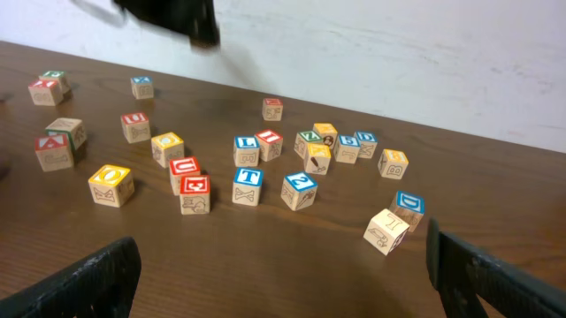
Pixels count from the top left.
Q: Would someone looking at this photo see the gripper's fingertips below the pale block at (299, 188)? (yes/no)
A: yes
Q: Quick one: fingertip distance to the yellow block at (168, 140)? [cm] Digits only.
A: 30.4
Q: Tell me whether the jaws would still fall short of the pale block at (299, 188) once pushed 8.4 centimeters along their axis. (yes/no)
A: yes
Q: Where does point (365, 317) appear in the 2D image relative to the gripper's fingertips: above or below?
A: below
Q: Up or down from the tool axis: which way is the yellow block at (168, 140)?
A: down
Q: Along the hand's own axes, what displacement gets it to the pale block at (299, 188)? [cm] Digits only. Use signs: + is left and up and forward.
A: -2.0, -9.2, 20.3
